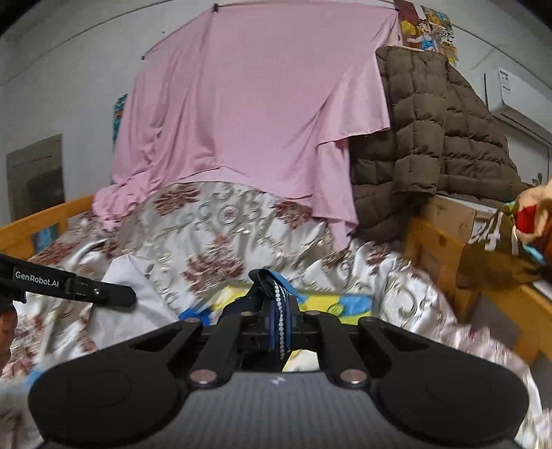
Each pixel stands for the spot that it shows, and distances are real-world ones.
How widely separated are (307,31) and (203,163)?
0.792 meters

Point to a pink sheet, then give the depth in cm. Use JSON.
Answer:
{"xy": [259, 104], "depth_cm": 97.6}

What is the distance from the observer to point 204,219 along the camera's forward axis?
2.281 feet

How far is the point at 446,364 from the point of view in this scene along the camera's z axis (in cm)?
5.2

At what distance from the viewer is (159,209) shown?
0.725m

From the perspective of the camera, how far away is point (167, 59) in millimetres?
941

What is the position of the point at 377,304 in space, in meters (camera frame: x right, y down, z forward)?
(0.193, 0.127, 0.467)

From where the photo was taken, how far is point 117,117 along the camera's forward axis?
1055 millimetres

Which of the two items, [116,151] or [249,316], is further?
[116,151]

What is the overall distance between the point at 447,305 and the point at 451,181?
34.1 cm

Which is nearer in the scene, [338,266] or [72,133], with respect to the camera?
[338,266]

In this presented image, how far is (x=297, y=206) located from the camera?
0.794 metres

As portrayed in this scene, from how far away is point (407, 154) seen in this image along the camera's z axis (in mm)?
555

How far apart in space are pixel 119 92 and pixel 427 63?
141.9 cm

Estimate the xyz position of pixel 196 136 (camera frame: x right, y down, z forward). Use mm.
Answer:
(-367, -461, 1038)

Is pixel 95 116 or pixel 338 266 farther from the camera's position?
pixel 95 116

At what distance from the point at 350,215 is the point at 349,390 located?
0.717 meters

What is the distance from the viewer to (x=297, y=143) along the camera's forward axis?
39.78 inches

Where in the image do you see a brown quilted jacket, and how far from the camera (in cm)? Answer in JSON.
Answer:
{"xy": [431, 138], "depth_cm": 50.1}
